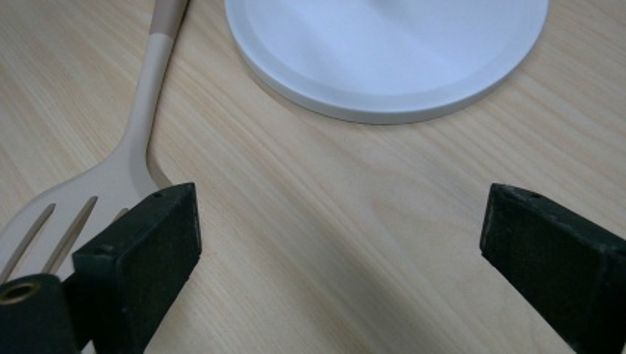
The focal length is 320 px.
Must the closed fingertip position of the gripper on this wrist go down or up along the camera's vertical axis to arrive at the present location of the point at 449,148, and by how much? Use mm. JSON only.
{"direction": "up", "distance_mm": 23}

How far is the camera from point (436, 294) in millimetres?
157

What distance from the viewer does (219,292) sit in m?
0.16

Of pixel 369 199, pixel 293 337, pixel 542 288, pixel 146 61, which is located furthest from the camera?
pixel 146 61

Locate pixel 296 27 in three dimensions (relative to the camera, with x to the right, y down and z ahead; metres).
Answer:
(-0.010, -0.095, 0.204)

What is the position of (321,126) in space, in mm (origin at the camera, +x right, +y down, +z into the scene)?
(5, -30, 191)

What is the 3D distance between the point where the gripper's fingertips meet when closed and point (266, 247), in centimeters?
7.2

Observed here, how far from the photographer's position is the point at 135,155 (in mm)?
180

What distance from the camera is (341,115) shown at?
7.34 inches

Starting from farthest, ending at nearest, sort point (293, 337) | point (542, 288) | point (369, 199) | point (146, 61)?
point (146, 61) → point (369, 199) → point (293, 337) → point (542, 288)

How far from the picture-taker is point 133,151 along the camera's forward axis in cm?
18.1

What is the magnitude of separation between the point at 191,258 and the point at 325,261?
0.09 metres

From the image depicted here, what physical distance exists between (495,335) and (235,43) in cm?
22.4

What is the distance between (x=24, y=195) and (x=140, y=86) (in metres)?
0.09

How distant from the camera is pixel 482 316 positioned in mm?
152

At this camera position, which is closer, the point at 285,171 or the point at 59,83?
the point at 285,171

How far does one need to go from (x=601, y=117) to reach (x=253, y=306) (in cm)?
22.0

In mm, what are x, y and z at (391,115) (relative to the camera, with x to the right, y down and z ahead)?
(45, -34, 181)

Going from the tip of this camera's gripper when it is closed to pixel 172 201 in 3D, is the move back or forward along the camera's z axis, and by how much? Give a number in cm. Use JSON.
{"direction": "back", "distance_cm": 3.4}

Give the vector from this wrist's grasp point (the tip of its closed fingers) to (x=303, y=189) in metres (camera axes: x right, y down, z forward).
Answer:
(-0.014, 0.001, 0.066)

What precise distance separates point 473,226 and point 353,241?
0.06m

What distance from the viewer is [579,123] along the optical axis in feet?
0.60

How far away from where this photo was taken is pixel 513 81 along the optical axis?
7.63 inches

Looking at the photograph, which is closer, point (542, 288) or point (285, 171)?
point (542, 288)

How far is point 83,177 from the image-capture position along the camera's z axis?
17.0 centimetres

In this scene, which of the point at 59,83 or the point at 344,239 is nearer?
the point at 344,239

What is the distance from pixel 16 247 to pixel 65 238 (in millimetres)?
21
